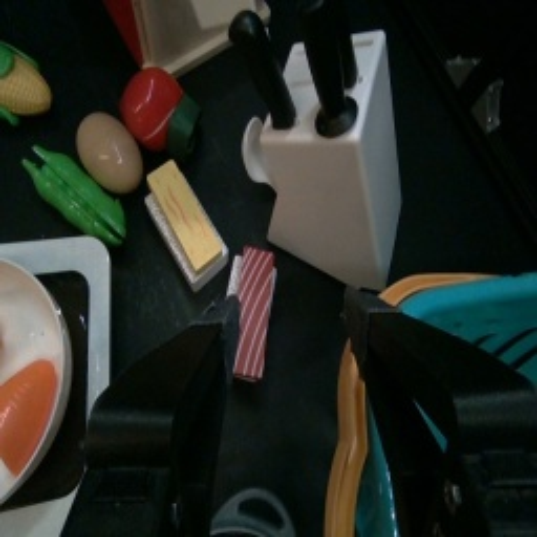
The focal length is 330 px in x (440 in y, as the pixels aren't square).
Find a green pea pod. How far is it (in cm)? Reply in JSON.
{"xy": [63, 187], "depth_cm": 27.6}
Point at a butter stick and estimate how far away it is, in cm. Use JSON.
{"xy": [187, 221], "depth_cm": 26.8}
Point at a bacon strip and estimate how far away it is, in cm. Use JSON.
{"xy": [256, 313], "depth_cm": 25.5}
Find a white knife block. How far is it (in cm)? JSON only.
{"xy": [336, 158], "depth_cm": 19.5}
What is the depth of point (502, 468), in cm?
6.8
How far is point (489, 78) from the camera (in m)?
0.361
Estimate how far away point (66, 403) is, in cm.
20.3
